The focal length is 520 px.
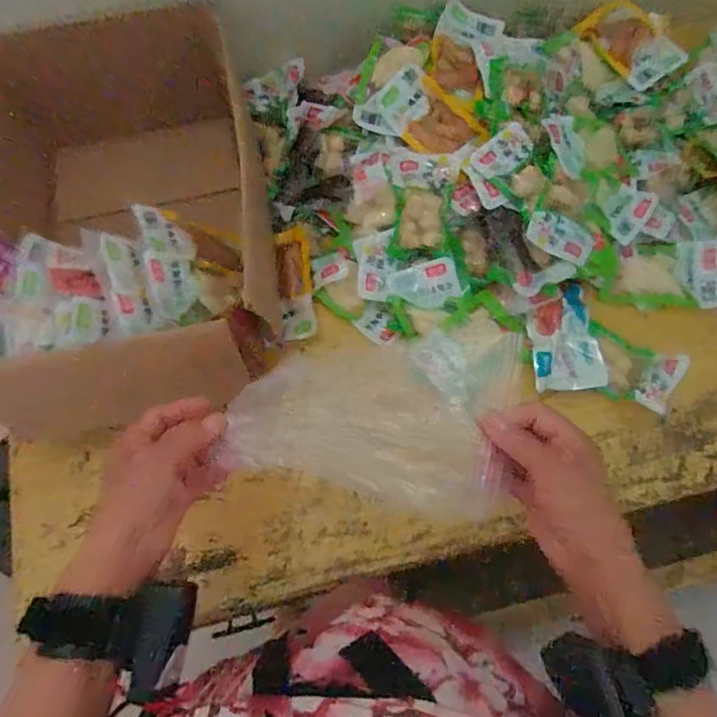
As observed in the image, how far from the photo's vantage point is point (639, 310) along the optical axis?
2.078 feet

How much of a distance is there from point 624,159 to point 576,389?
0.982 ft

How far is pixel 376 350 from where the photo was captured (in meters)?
0.616

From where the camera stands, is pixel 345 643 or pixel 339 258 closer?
pixel 345 643

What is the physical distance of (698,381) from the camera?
60.8cm

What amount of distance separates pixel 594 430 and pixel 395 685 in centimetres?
36.9

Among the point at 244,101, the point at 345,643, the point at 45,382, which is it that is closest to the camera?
the point at 345,643

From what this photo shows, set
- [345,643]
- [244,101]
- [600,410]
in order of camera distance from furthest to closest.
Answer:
[244,101]
[600,410]
[345,643]

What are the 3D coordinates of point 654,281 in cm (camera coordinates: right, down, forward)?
(35.7, -9.3, 63.1)

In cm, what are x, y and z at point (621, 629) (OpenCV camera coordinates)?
(16.4, 16.9, 32.3)

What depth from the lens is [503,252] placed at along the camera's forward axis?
0.614 metres

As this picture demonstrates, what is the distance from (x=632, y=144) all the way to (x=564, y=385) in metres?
0.326

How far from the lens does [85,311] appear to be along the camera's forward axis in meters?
0.523

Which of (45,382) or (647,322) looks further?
(647,322)

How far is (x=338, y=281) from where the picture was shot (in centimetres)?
63.0

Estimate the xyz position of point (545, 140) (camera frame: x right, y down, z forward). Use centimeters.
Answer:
(21.5, -25.1, 60.4)

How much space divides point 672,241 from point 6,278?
2.439ft

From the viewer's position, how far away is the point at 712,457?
0.582m

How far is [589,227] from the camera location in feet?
1.961

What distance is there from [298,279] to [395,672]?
0.422 metres

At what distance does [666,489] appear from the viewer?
22.60 inches

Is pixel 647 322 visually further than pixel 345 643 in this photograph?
Yes

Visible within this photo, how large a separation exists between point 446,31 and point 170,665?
2.325ft
